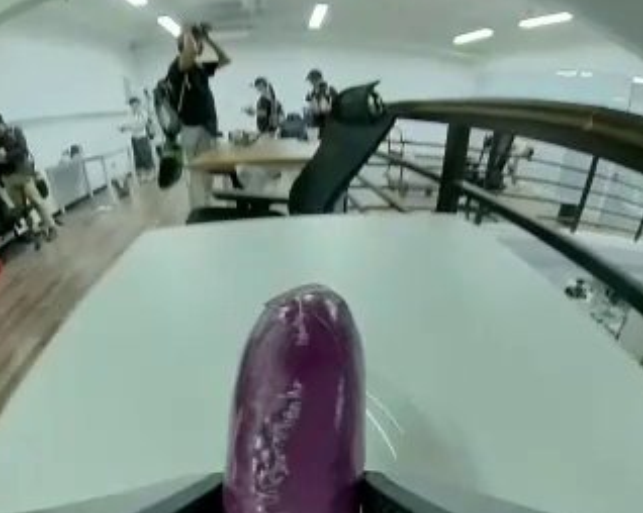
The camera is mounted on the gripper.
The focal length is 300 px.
eggplant (x, y): x=298, y=505
distance camera to the surface at x=524, y=338: 26.2 cm
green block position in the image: Not in this picture
